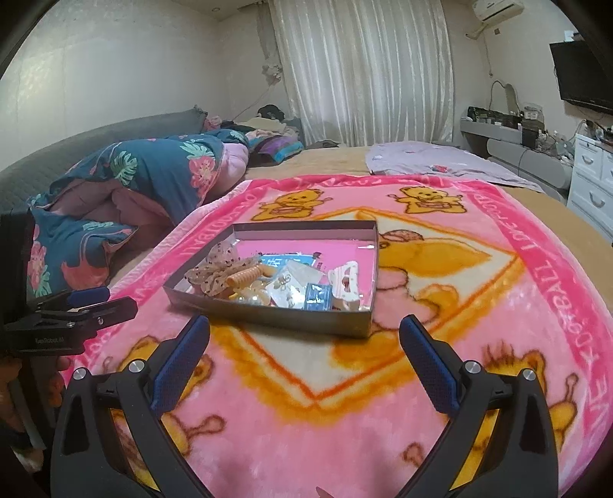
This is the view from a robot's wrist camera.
**please estimate depth for the point at (338, 63)
Give it in m. Roughly is fine.**
2.0 metres from the camera.

**which of the point at (227, 284) and the point at (496, 241) does the camera see from farther away**
The point at (496, 241) sits farther back.

**Determine whether the point at (348, 133) is positioned at a distance of less than 1 metre from the camera.**
no

**Looking at this photo, what's the depth of the point at (105, 223)? Give it in m. Roughly is fine.**
The camera is 0.5 metres from the point at (105, 223).

**From where this photo was taken, how far away is the point at (330, 53)? Give it in m. Roughly is fine.**
The depth is 2.0 metres.

**How far back from the lens is the point at (330, 94)? Give it in m. Roughly is fine.**
That's 2.3 metres.

